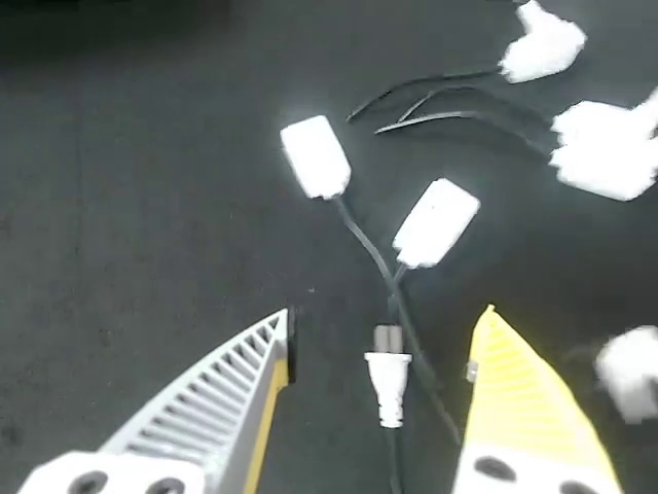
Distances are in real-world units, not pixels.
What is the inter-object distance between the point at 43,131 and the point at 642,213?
1.306ft

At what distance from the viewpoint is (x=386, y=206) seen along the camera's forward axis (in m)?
0.30

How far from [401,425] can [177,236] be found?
17.0 centimetres

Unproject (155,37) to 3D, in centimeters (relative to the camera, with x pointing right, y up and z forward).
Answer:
(-12.1, 15.1, 34.9)

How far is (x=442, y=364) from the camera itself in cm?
26.1

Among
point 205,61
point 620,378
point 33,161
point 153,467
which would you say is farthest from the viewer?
point 205,61

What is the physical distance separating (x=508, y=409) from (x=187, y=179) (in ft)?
0.84

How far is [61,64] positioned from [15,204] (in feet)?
0.37

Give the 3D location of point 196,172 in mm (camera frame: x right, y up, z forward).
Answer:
(-80, 45, 307)

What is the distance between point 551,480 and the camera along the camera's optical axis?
71mm

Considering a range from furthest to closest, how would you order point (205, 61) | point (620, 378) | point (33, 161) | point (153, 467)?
1. point (205, 61)
2. point (33, 161)
3. point (620, 378)
4. point (153, 467)

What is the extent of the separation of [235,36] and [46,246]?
199 millimetres

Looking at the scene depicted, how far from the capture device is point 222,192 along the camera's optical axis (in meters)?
0.30

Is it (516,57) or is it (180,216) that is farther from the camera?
(516,57)

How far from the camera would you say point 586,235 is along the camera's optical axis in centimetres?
29.5

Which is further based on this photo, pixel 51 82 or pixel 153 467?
pixel 51 82

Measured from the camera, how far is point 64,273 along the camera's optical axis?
279 mm

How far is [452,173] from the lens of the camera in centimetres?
31.0

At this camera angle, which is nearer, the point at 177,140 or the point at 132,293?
the point at 132,293

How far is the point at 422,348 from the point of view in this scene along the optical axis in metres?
0.26

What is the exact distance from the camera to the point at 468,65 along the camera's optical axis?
0.35 m

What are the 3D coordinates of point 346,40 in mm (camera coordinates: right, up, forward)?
(22, 151, 354)

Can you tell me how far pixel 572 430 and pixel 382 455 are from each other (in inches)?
7.02
